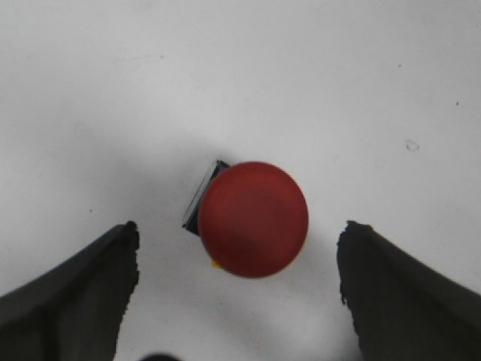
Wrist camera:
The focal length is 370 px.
For the red button at (252, 210), the width is 3.8 centimeters.
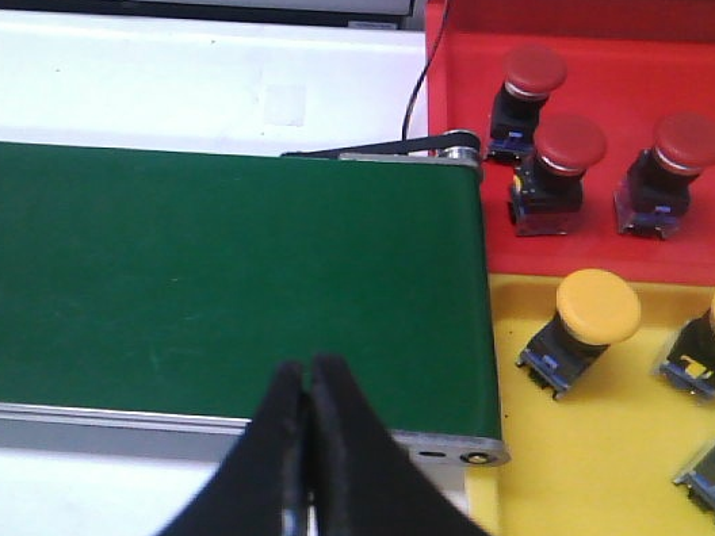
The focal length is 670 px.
For the yellow button at (597, 305), the width is 3.7 centimeters.
